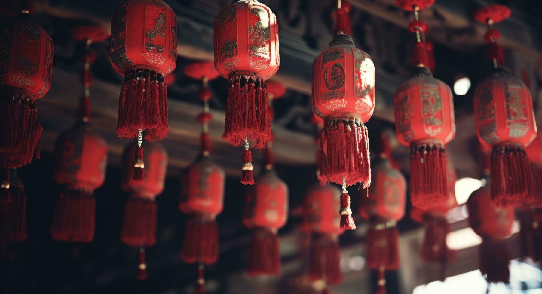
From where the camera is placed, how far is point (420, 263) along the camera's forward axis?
632 centimetres

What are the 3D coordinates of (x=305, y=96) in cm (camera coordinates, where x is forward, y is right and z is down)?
(491, 25, -36)

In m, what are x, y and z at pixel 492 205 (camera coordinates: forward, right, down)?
(3.65, 1.17, 0.31)

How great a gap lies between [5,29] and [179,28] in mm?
1033

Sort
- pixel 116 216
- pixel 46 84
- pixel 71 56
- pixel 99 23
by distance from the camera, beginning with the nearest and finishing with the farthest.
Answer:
1. pixel 46 84
2. pixel 99 23
3. pixel 71 56
4. pixel 116 216

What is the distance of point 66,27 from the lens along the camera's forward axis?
387 cm

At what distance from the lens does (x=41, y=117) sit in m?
4.57

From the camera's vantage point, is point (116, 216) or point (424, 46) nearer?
point (424, 46)

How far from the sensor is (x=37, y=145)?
291 centimetres

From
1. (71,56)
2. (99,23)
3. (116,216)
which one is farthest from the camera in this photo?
(116,216)

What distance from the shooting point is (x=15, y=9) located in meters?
2.99

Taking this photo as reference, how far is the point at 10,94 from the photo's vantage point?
107 inches

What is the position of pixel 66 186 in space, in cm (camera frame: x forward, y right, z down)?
(368, -109, 21)

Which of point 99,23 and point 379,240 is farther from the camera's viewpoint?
point 379,240

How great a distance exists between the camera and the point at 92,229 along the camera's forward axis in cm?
362

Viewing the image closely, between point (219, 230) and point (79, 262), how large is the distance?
3.79 ft

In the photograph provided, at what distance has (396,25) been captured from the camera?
4.68 meters

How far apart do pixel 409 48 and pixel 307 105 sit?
2.65 feet

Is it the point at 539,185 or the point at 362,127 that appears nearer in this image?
the point at 362,127

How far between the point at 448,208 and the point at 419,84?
1340 mm

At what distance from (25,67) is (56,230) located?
1076 mm

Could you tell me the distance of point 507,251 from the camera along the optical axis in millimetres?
4113

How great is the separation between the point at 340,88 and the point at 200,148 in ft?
5.40
